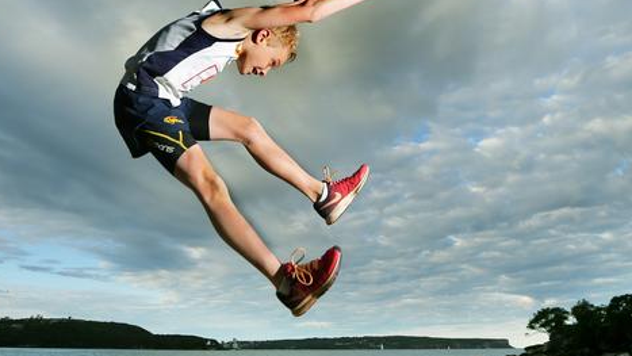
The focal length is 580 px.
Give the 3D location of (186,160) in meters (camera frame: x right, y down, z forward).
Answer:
(-0.83, -0.11, 3.70)

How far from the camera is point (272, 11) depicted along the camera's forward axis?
3363mm

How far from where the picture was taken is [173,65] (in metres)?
3.68

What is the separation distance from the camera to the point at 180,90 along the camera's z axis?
12.6 ft

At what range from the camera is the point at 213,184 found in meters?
3.76

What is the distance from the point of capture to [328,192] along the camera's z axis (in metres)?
4.18

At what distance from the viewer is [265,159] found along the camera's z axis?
392 cm

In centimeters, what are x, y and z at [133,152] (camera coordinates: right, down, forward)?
(-123, -17, 391)

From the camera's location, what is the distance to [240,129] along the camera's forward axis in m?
3.93

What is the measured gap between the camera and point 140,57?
3.72 meters

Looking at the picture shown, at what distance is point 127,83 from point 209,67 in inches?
21.1

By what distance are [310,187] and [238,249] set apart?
27.8 inches

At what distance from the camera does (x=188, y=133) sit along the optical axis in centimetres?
374

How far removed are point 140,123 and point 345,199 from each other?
1549mm

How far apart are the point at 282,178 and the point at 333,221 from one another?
1.72 ft

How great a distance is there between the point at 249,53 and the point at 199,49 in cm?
35

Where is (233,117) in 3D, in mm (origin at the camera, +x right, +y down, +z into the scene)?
(-562, -415, 3955)

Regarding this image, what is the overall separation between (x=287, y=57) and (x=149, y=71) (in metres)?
0.93
